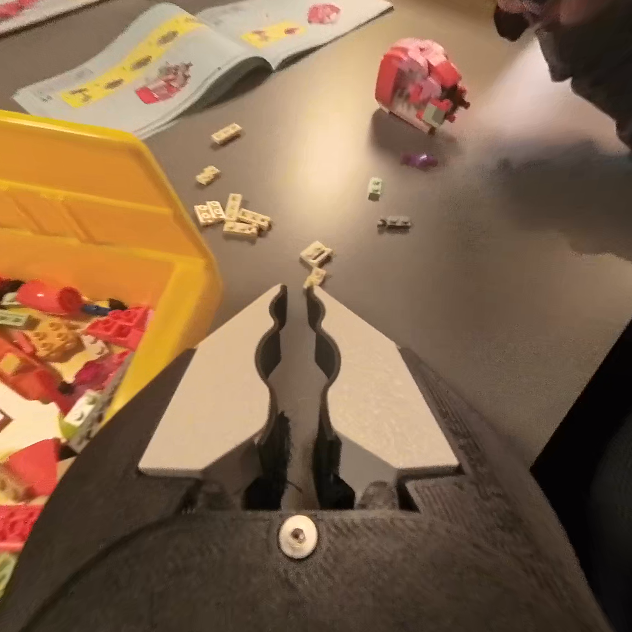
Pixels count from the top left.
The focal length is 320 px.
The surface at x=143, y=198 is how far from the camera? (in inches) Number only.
4.5
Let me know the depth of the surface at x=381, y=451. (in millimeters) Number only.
67
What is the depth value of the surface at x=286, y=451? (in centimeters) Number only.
15.2
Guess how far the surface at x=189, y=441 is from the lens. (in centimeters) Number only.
6.7
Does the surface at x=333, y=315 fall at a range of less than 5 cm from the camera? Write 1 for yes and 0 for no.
0
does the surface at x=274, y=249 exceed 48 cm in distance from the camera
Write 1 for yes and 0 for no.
0
